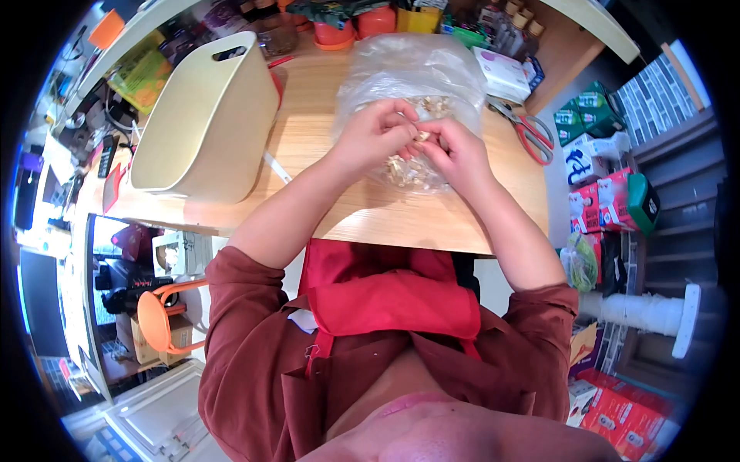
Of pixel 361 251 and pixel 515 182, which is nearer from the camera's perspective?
pixel 515 182

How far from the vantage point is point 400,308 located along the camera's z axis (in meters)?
0.274

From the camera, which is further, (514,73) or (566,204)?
(566,204)

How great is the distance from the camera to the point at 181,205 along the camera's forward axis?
1.118ft

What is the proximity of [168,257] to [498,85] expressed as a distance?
1.576 metres

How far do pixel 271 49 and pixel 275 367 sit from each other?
1.796 feet

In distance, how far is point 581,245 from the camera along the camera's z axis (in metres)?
0.818

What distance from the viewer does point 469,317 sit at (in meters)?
0.265

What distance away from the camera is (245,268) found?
0.861 ft

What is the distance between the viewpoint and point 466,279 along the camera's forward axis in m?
0.569

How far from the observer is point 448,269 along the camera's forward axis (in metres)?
0.569

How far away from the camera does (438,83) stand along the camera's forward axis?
233 mm

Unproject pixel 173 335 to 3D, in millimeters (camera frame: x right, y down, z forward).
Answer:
(-985, 495, 775)

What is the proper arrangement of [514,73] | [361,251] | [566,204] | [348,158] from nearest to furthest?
[348,158] → [514,73] → [361,251] → [566,204]

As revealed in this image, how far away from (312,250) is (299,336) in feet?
1.213

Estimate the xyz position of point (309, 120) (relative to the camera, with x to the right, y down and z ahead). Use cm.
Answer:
(-10.3, -19.0, 34.8)

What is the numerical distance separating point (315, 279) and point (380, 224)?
30.3 cm

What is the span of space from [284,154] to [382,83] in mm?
195

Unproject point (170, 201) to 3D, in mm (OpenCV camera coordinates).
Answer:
(-399, -68, 337)

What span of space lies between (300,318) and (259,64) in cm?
34.9

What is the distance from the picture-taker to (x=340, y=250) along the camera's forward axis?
0.578 m

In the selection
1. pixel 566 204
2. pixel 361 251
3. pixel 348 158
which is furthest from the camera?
pixel 566 204

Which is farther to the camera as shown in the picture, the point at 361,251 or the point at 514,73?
the point at 361,251
